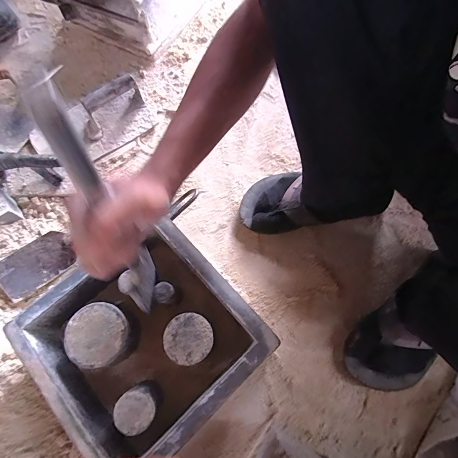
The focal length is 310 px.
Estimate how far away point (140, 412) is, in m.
0.35
